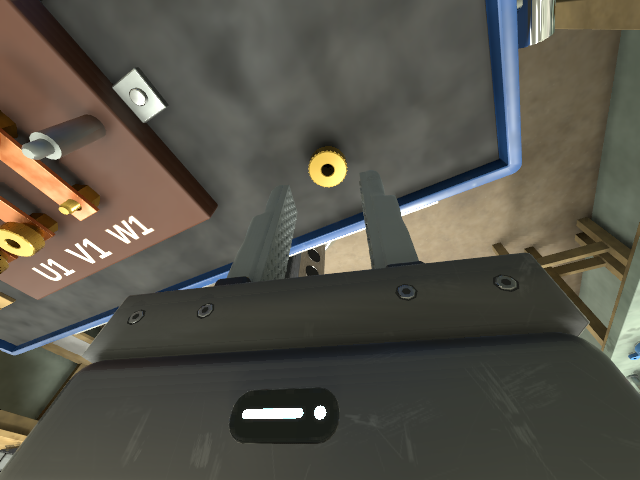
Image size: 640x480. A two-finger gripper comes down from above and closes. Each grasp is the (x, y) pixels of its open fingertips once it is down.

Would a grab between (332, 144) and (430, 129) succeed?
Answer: No

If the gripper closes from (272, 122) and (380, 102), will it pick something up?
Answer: No

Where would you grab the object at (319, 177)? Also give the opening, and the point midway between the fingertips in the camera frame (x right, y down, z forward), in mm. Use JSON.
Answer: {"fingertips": [[295, 160], [361, 163]], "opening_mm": 47, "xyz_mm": [6, -56, 184]}

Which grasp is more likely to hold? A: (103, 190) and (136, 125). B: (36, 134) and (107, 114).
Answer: B

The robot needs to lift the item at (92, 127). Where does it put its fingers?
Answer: [[25, 126], [128, 143]]

